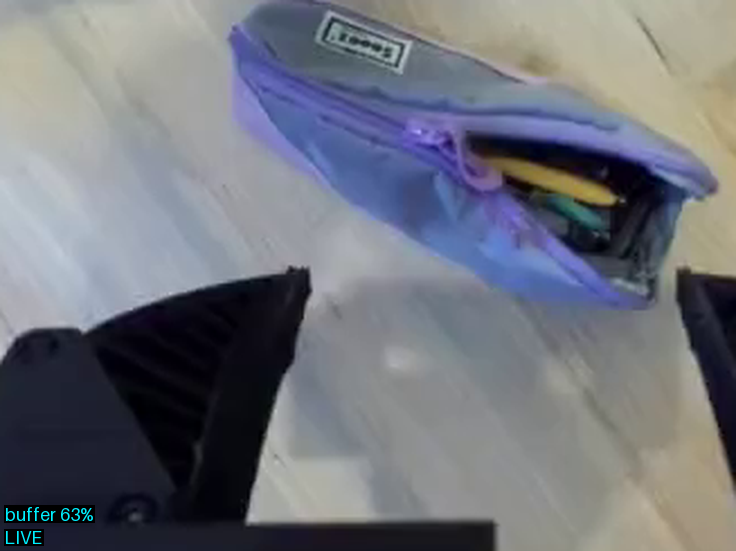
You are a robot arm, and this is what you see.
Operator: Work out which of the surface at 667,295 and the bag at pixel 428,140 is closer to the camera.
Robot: The bag at pixel 428,140
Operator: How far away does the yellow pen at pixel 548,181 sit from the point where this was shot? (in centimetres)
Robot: Approximately 35.5 centimetres
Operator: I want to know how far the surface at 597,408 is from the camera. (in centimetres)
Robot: Approximately 41.0 centimetres
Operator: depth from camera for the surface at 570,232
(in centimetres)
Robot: Approximately 36.2 centimetres
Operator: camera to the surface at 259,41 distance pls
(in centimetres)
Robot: Approximately 33.7 centimetres
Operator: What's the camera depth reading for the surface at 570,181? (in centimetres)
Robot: Approximately 35.7 centimetres
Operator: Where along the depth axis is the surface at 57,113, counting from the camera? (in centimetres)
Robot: Approximately 41.6 centimetres
